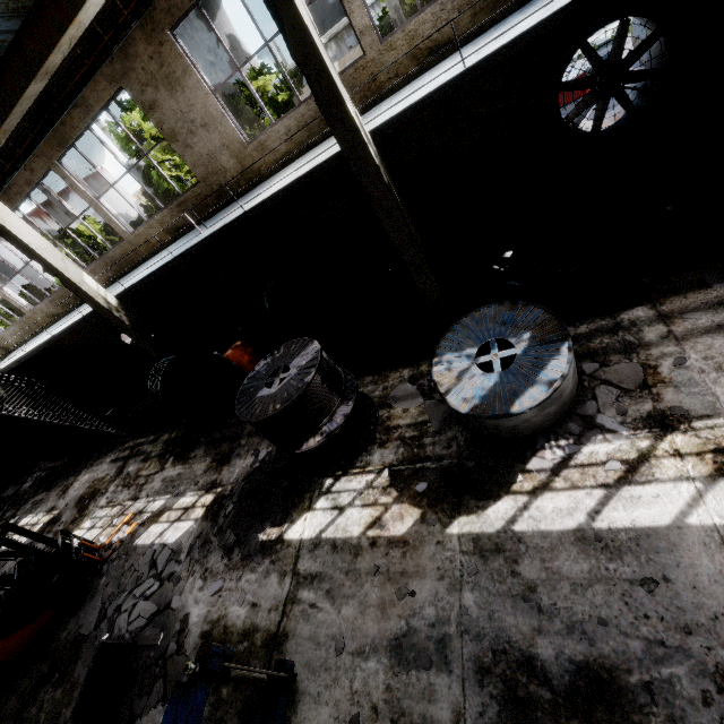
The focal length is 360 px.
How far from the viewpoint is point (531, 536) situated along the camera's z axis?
4.62 metres

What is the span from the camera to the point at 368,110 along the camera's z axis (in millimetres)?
8688

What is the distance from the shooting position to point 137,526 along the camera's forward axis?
9.45 m

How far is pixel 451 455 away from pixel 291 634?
143 inches

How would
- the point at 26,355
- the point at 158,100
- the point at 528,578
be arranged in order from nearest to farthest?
the point at 528,578 → the point at 158,100 → the point at 26,355

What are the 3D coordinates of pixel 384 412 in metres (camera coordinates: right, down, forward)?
(0.46, 1.05, 7.52)

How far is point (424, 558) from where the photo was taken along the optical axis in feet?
16.9

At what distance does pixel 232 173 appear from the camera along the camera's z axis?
1030 centimetres

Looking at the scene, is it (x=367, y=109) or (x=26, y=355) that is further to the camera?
(x=26, y=355)

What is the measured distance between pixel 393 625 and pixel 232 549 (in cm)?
383

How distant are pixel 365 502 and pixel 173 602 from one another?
14.5 feet

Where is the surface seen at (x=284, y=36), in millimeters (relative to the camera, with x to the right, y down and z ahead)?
(-1217, -5110, 5688)

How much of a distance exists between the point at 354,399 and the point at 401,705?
13.9 ft

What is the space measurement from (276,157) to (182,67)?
108 inches

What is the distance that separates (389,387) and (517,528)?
12.6 feet

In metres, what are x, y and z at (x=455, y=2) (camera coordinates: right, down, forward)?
(1.85, -7.11, 7.16)

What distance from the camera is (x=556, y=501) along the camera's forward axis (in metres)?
4.75

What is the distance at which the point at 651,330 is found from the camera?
564cm

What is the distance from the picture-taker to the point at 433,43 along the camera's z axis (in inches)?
301

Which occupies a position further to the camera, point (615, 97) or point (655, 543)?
point (615, 97)

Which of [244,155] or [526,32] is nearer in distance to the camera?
[526,32]

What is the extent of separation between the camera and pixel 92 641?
7492mm

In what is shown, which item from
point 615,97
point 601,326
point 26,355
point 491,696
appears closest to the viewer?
point 491,696
